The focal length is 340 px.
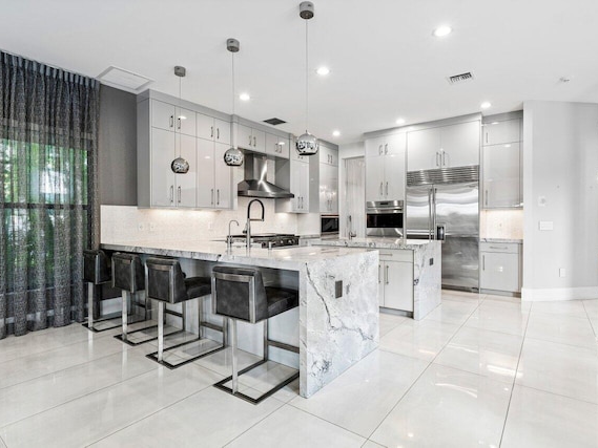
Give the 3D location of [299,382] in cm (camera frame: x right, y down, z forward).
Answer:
(0, 115, 243)

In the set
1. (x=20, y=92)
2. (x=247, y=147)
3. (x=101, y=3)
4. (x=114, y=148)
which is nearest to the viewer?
(x=101, y=3)

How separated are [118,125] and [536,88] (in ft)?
18.0

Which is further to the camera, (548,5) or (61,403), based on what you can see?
(548,5)

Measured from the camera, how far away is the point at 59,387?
7.92 ft

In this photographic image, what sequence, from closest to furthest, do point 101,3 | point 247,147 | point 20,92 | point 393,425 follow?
1. point 393,425
2. point 101,3
3. point 20,92
4. point 247,147

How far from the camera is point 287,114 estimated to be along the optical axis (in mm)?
5473

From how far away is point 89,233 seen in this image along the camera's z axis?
13.3 ft

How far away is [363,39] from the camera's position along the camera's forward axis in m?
3.14

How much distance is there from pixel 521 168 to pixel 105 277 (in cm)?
592

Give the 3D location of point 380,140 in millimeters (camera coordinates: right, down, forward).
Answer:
(1565, -1599, 6341)

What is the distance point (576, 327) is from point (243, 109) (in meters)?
5.11

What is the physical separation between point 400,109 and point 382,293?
288 centimetres

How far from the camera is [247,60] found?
3600 millimetres

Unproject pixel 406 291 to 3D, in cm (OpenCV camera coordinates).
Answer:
(128, 80, 397)

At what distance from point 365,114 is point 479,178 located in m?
2.12

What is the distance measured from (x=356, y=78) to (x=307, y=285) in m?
2.90

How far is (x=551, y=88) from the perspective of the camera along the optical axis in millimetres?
4295

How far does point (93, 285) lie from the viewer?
3775mm

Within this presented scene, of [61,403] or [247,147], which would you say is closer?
[61,403]

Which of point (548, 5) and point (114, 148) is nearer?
point (548, 5)

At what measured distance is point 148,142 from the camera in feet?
14.5

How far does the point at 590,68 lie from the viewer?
373 cm
